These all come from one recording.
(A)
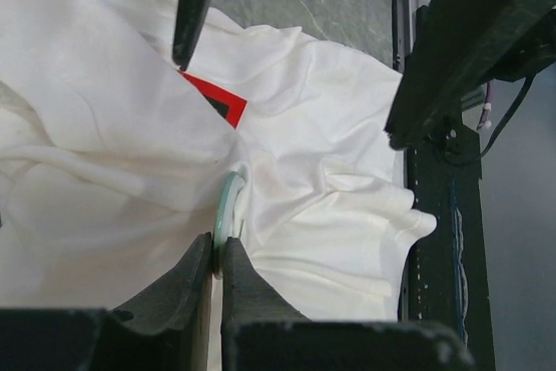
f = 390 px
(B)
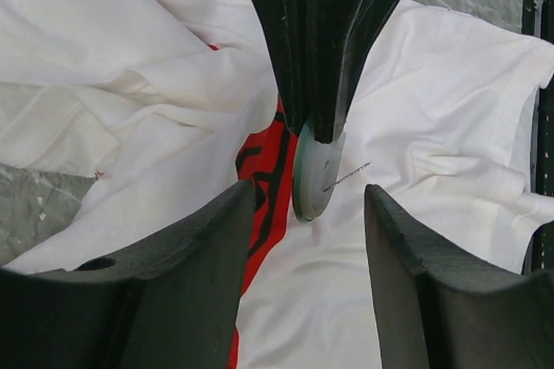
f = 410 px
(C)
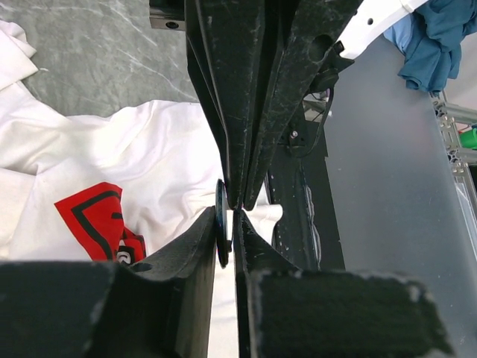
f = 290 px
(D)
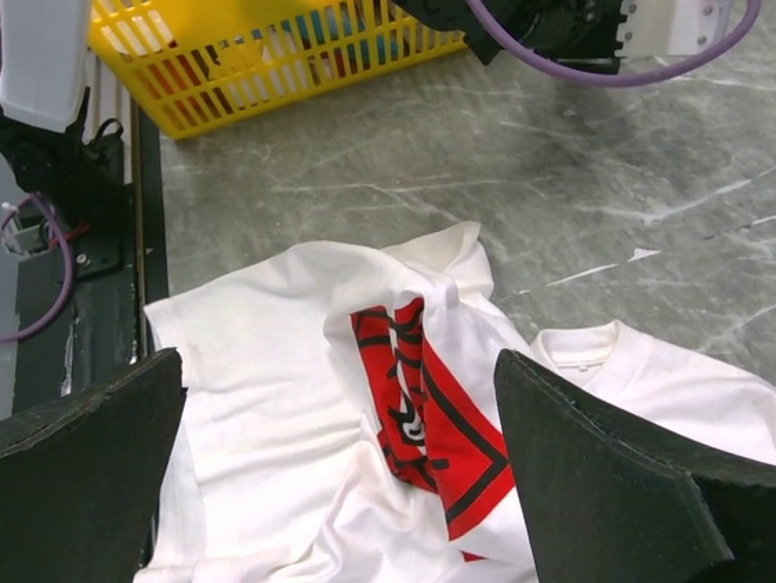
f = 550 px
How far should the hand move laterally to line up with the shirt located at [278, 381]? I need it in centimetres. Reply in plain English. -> My estimate is 6.2 cm to the left.
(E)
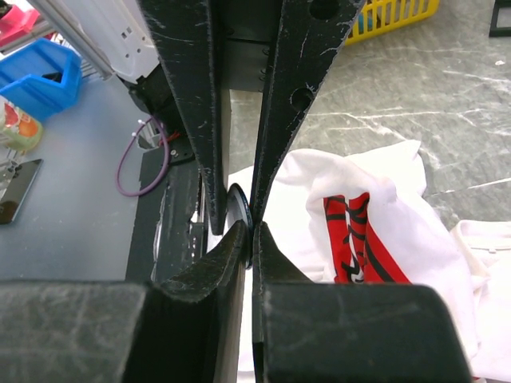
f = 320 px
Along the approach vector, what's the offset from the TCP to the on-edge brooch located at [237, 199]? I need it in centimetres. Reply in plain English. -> 1.0 cm from the fingertips.
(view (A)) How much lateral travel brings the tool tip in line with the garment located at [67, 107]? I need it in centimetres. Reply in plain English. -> Close to 8.4 cm to the left.
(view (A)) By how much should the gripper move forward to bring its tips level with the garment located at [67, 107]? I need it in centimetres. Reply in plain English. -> About 8.6 cm.
